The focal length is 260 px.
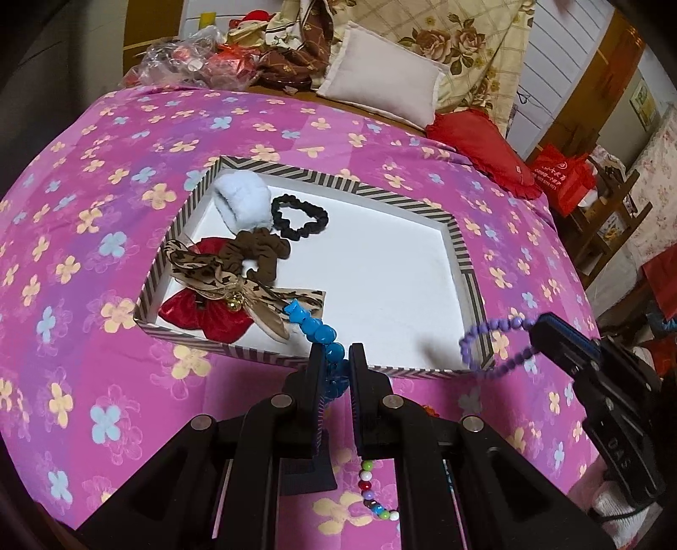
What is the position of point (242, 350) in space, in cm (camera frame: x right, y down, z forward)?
(-6.8, 4.6, 17.0)

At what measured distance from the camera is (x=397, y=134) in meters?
0.54

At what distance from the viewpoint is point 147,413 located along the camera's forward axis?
0.15 metres

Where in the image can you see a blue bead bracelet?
(315, 325)

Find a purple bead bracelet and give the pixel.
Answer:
[495, 343]

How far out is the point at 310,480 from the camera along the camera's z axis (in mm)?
140

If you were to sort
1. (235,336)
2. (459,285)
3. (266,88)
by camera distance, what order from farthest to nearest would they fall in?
(266,88)
(459,285)
(235,336)

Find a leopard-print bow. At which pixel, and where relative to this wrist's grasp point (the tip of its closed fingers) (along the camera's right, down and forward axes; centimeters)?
[220,270], offset (-9.3, -4.5, 6.0)

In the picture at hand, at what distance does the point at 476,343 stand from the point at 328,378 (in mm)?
207

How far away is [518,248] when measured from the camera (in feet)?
1.44

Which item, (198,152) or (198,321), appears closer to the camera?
(198,321)

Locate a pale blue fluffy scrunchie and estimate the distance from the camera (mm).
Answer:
(242, 198), 239 mm

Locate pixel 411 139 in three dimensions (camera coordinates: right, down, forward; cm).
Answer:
(17.1, -34.1, 52.7)

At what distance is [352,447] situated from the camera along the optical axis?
0.18 m

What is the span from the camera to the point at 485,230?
423 mm

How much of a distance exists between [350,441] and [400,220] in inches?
11.12

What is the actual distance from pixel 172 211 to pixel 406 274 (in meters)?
0.29

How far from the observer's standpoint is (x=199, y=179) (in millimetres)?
277

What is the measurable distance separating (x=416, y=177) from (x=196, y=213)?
381 millimetres

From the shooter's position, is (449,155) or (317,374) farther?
(449,155)

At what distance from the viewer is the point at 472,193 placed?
1.626ft
